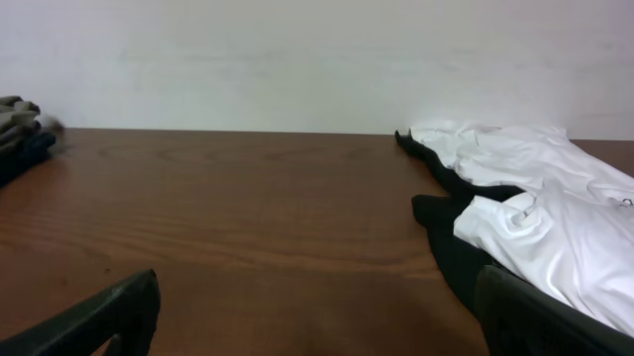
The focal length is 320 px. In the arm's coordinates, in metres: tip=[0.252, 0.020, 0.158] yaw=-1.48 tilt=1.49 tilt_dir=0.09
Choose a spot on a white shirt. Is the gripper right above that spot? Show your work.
White shirt: pixel (555, 218)
Going straight down, the gripper lands: below the image
Offset right in the image ≈ 0.237 m
Offset up in the image ≈ 0.195 m
Image right, in the arm's axes = (cos(yaw), sin(yaw)) = (cos(-1.48), sin(-1.48)) = (0.091, -0.996)
Image up, in the arm's axes = (-sin(yaw), cos(yaw)) = (0.996, 0.091)
Move = offset right * image right + offset up * image up = 0.237 * (0.091, -0.996) + 0.195 * (0.996, 0.091) = (0.216, -0.218) m
New position = tip + move = (0.252, 0.020) + (0.216, -0.218) = (0.468, -0.198) m
Distance to move = sqrt(0.216^2 + (-0.218)^2) = 0.307 m
Lined up (within 0.02 m)? 0.307 >= 0.02, so no
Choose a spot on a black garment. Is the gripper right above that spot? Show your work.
Black garment: pixel (455, 249)
Going straight down, the gripper lands: below the image
Offset right in the image ≈ 0.141 m
Offset up in the image ≈ 0.193 m
Image right, in the arm's axes = (cos(yaw), sin(yaw)) = (cos(-1.48), sin(-1.48)) = (0.091, -0.996)
Image up, in the arm's axes = (-sin(yaw), cos(yaw)) = (0.996, 0.091)
Move = offset right * image right + offset up * image up = 0.141 * (0.091, -0.996) + 0.193 * (0.996, 0.091) = (0.205, -0.123) m
New position = tip + move = (0.252, 0.020) + (0.205, -0.123) = (0.457, -0.103) m
Distance to move = sqrt(0.205^2 + (-0.123)^2) = 0.239 m
Lined up (within 0.02 m)? 0.239 >= 0.02, so no
